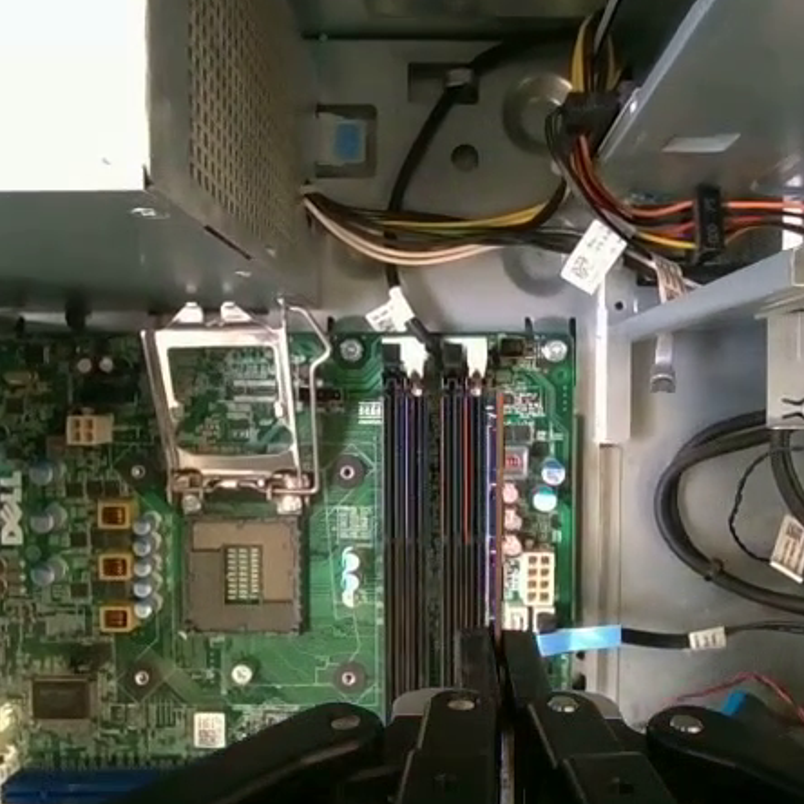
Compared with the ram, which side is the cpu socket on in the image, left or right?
Left.
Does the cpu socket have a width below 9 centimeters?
Yes.
